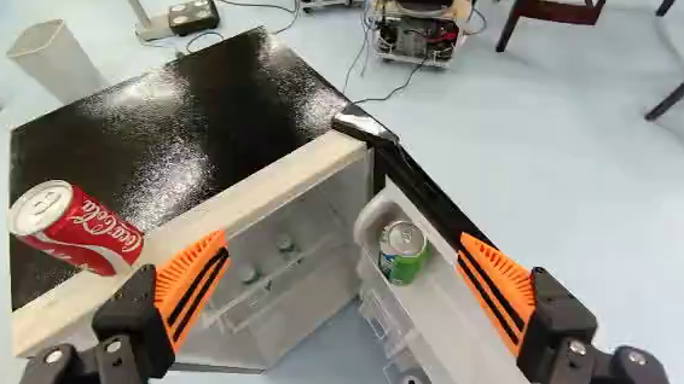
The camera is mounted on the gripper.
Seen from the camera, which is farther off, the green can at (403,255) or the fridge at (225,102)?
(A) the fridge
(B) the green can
A
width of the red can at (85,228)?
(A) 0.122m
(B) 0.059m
B
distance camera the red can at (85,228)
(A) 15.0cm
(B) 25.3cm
B
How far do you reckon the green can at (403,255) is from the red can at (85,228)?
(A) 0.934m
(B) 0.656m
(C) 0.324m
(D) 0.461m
C
